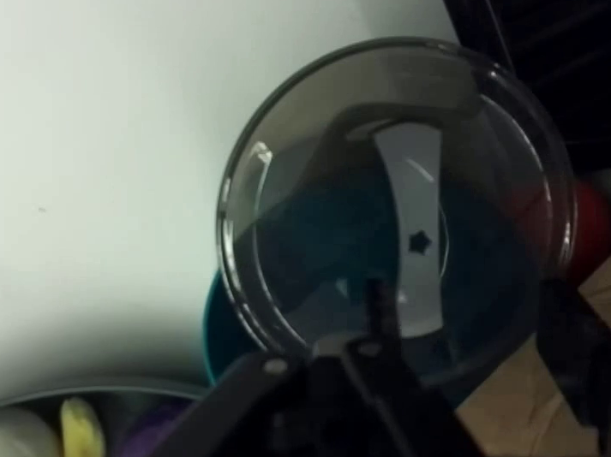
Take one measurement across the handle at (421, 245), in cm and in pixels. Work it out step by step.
Actual span ~ 6.4 cm
Edge pixels: (406, 122), (433, 332)
Span in the image = sqrt((433 - 406)**2 + (332 - 122)**2) = 212 px
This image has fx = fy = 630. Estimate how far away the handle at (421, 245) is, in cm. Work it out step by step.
Depth = focal length * actual span / span in the image = 630 * 6.4 / 212 = 19.0 cm
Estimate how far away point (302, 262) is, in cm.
18.6
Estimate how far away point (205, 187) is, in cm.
26.4
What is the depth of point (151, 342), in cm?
28.5
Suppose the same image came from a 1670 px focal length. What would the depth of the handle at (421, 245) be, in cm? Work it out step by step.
Depth = focal length * actual span / span in the image = 1670 * 6.4 / 212 = 50.4 cm
